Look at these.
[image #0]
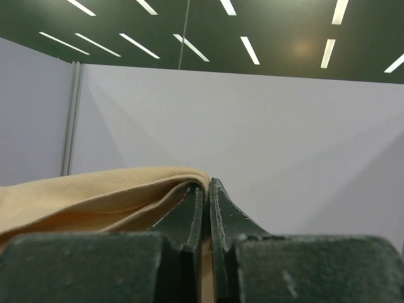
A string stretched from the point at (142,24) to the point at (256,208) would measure 2.21 m.
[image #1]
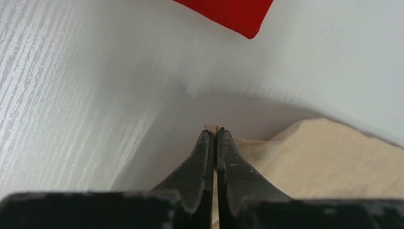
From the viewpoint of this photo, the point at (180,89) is 0.17 m away.
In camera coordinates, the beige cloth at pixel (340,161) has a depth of 0.24 m.
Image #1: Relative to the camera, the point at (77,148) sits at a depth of 0.16 m.
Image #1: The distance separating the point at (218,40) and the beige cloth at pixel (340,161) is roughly 0.14 m.
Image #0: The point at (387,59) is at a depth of 2.33 m.
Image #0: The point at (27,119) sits 0.95 m from the camera.
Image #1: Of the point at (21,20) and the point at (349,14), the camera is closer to the point at (21,20).
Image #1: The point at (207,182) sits 0.09 m from the camera.
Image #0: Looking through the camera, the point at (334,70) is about 2.45 m away.
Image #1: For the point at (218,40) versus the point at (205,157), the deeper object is the point at (218,40).
